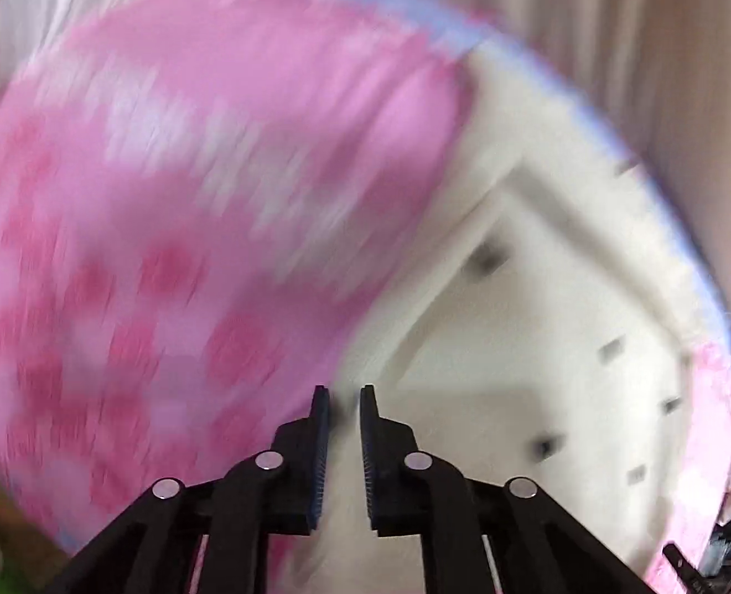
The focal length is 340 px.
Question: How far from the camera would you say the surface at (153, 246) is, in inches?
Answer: 6.1

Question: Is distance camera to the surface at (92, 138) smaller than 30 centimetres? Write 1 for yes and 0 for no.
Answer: 1

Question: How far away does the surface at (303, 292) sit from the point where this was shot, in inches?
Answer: 6.7

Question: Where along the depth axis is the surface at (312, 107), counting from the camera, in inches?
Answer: 8.5

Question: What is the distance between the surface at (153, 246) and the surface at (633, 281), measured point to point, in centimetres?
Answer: 41.9

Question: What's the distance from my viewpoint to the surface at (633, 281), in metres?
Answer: 0.281

